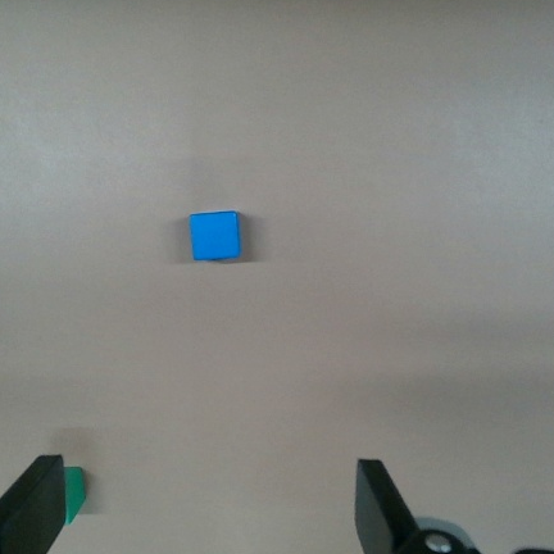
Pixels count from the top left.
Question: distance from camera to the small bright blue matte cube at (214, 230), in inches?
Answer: 20.6 inches

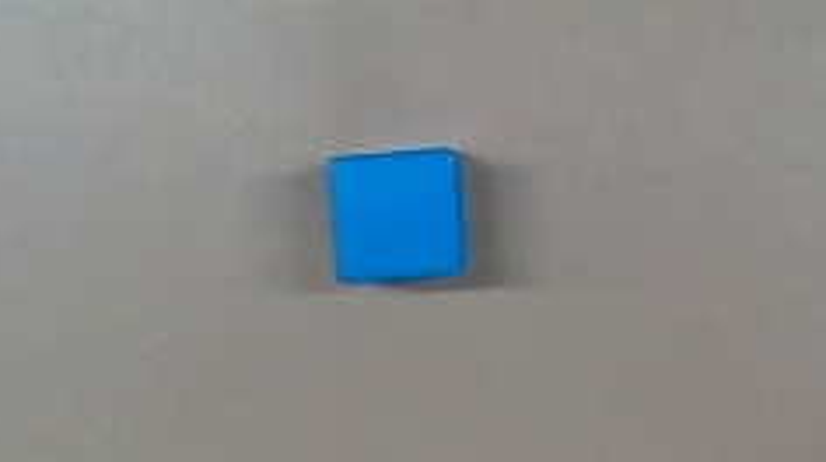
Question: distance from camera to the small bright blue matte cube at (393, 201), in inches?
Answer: 20.6 inches

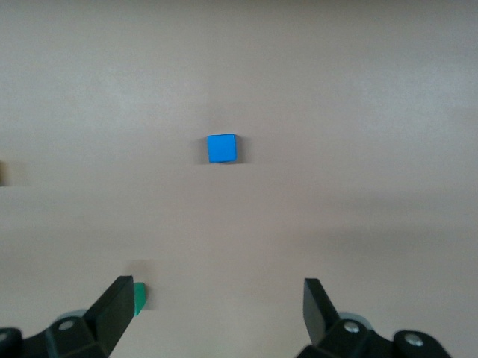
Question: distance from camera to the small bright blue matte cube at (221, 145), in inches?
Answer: 20.6 inches

